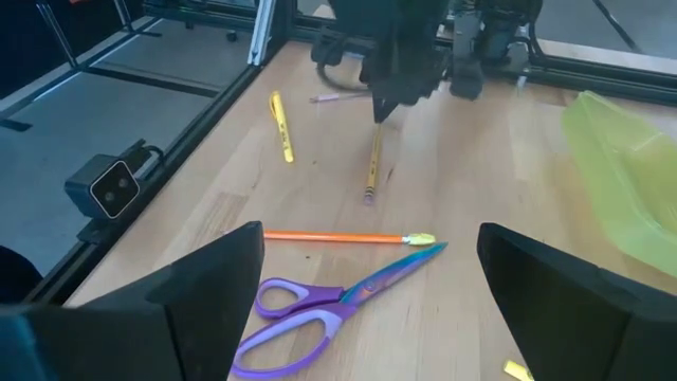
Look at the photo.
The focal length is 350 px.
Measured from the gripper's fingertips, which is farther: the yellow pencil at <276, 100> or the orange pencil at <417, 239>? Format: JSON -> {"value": "yellow pencil"}
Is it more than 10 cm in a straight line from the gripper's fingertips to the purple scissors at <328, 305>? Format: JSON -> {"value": true}
